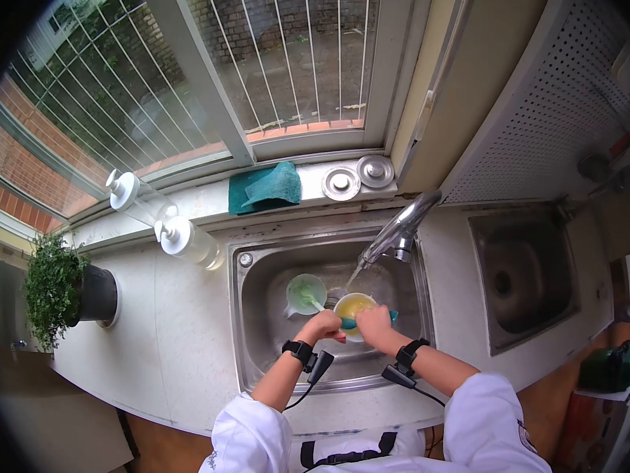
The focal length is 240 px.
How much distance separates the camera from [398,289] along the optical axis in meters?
0.679

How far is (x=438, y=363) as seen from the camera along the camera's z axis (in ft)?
1.074

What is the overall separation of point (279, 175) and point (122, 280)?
0.668m

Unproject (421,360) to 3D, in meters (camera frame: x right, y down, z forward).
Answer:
(0.181, 0.212, 0.347)

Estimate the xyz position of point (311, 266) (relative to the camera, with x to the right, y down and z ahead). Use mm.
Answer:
(-11, 100, 818)

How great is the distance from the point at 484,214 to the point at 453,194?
0.631 feet

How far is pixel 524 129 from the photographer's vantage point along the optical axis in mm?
255

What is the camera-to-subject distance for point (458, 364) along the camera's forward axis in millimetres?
314

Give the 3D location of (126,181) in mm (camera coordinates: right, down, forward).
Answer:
(-409, -122, 395)

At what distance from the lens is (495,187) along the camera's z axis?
0.458m

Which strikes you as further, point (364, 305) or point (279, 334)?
point (279, 334)

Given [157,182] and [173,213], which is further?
[173,213]

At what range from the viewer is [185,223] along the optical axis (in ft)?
1.516

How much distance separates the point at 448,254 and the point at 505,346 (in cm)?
31.9

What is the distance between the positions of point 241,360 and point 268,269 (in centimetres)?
32.7

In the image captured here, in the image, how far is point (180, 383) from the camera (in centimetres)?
52.1

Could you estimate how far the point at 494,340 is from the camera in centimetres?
46.3

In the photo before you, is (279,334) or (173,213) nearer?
(173,213)

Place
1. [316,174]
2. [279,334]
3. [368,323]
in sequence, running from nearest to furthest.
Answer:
[368,323], [316,174], [279,334]

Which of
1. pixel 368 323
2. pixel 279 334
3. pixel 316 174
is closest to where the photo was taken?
pixel 368 323

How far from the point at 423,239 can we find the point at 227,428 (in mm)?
588

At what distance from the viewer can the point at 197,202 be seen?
56.1cm

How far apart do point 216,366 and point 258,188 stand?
0.459m
